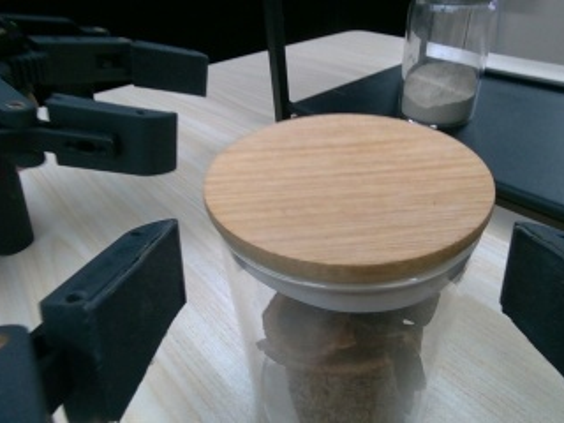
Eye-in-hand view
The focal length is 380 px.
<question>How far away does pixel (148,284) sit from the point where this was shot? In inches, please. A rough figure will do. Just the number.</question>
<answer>3</answer>
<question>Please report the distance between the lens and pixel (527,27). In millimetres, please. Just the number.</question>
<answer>1323</answer>
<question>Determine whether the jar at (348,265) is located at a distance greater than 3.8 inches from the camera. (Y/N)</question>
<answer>N</answer>
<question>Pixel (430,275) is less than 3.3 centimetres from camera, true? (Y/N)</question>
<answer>N</answer>
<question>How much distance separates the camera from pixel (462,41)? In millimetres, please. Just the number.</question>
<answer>243</answer>
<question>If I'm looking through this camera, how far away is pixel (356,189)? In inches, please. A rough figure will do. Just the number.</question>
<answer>3</answer>
